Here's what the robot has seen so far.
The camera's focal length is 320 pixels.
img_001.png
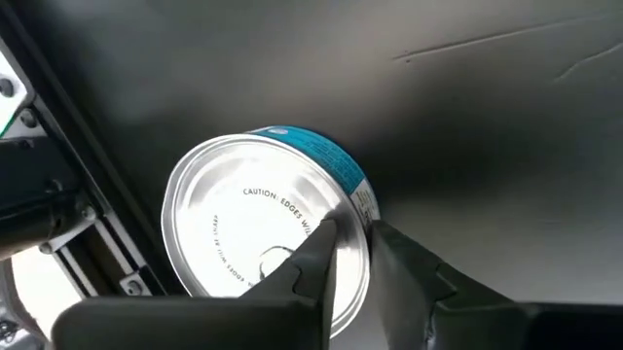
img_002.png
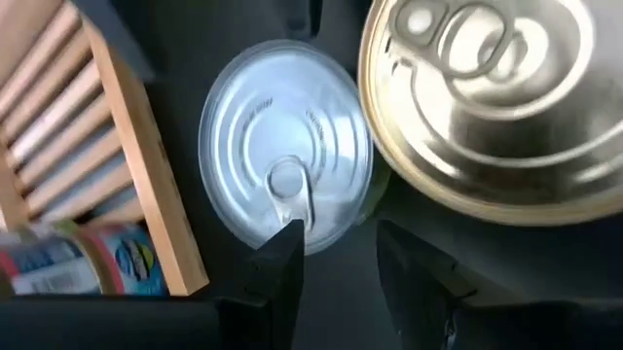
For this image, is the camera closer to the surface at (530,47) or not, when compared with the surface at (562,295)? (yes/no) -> Yes.
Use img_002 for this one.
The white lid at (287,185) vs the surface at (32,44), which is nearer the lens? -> The white lid at (287,185).
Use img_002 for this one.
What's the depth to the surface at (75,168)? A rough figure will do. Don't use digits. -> Twenty-six centimetres.
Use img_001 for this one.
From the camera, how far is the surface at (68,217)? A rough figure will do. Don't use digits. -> Sixteen centimetres.
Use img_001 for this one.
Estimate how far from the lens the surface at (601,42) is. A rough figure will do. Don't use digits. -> Nine centimetres.
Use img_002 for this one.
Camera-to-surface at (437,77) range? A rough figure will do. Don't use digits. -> Nine centimetres.
